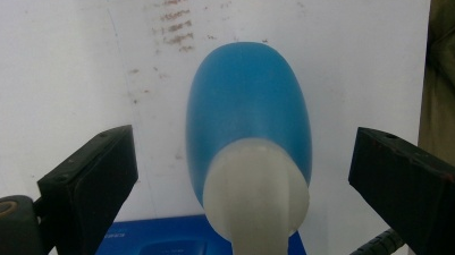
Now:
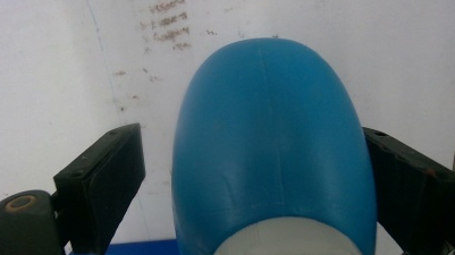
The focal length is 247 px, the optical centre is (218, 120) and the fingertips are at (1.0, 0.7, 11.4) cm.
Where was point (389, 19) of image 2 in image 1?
[359, 27]
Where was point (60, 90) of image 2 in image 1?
[83, 85]
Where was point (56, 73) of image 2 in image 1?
[80, 70]
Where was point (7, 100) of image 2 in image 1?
[37, 94]
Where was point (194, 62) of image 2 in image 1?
[197, 62]
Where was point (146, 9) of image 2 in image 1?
[158, 18]
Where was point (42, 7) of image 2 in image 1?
[71, 15]
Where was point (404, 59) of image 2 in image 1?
[372, 60]
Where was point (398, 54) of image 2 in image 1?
[368, 56]
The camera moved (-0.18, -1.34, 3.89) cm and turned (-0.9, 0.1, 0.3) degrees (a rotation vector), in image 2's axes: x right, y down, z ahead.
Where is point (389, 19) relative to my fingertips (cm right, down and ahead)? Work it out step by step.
Same point in image 1: (359, 27)
Lens distortion: small
With the camera's turn undone = (359, 27) rotated by (0.9, -0.1, -0.3) degrees = (359, 22)
Parallax in x = 359 - 389 = -30 px
Pixels from centre = 359 - 218 = 141 px
Depth = (focal length * move right - pixels from centre * move ahead) / parallax = (247 * (-0.18) - 141 * 3.89) / (-30) = (-44.46 - 548.49) / (-30) = -592.95 / (-30) = 19.8 cm
Right of the camera ~ 13.9 cm
Down from the camera ~ -8.1 cm
From the fingertips = (right, down, depth) - fingertips = (13.9, -8.1, 19.8) - (1.0, 0.7, 11.4) = (12.9, -8.8, 8.4) cm
Between the fingers? no
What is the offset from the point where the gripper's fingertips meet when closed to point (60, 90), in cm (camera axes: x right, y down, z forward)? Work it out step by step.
Same point in image 1: (83, 85)
Lens distortion: small
With the camera's turn undone = (83, 85) rotated by (0.9, -0.1, -0.3) degrees = (82, 82)
Parallax in x = 82 - 60 = 22 px
Pixels from centre = 82 - 218 = -136 px
Depth = (focal length * move right - pixels from centre * move ahead) / parallax = (247 * (-0.18) - (-136) * 3.89) / 22 = (-44.46 - (-529.04)) / 22 = 484.58 / 22 = 22.0 cm
Right of the camera = (x - centre x) * depth / focal length = (60 - 218) * 22.0 / 247 = -14.1 cm
Down from the camera = (y - centre y) * depth / focal length = (90 - 120) * 22.0 / 247 = -2.7 cm
From the fingertips = (right, down, depth) - fingertips = (-14.1, -2.7, 22.0) - (1.0, 0.7, 11.4) = (-15.1, -3.4, 10.6) cm
Between the fingers? no
